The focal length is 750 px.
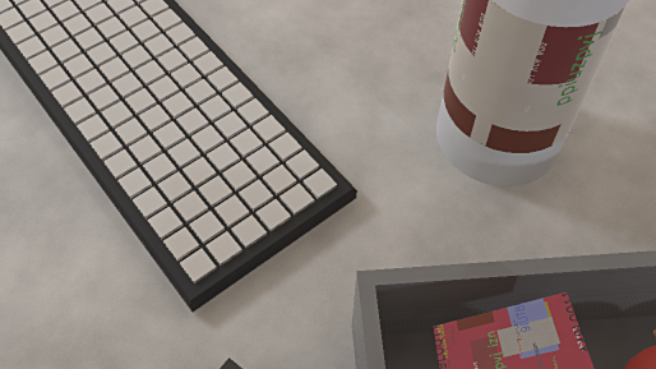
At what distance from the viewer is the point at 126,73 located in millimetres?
547

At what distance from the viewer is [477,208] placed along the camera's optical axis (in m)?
0.506

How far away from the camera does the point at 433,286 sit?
40.1 centimetres

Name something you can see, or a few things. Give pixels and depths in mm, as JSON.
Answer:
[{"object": "keyboard", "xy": [155, 109], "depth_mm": 526}]

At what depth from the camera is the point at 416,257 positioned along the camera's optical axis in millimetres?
486

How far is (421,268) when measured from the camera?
399mm

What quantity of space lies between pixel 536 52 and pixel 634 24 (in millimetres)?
243

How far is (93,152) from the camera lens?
510mm

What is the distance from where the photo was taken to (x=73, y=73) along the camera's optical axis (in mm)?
543

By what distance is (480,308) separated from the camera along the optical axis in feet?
1.417

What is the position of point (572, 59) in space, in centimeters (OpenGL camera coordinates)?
(13.3, 6.8, -40.7)

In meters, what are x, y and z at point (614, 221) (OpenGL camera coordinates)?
(0.189, -0.024, -0.502)

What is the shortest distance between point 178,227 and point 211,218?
0.021 m
